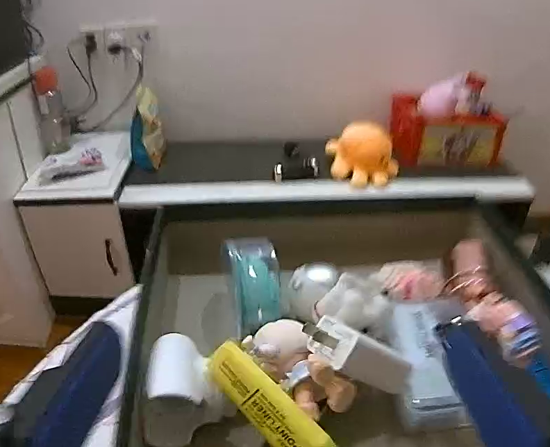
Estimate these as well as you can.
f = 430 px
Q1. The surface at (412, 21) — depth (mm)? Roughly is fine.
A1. about 1160 mm

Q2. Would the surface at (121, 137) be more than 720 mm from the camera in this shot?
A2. yes

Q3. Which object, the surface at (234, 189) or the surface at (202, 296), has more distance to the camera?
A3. the surface at (234, 189)

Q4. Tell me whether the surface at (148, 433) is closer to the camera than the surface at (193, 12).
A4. yes

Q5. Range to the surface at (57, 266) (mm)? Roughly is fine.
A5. about 1099 mm

